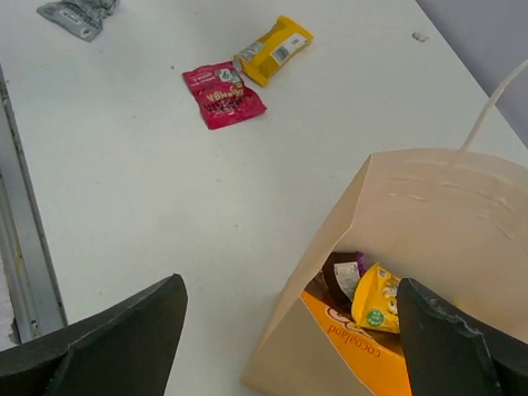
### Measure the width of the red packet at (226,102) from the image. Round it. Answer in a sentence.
The width across the red packet at (226,102) works out to 3 inches.

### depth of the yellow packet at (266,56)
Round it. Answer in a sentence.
The camera is separated from the yellow packet at (266,56) by 25 inches.

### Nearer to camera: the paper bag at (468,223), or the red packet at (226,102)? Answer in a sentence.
For the paper bag at (468,223) versus the red packet at (226,102), closer to the camera is the paper bag.

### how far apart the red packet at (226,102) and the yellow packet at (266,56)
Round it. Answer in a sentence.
The actual distance between the red packet at (226,102) and the yellow packet at (266,56) is close to 4 inches.

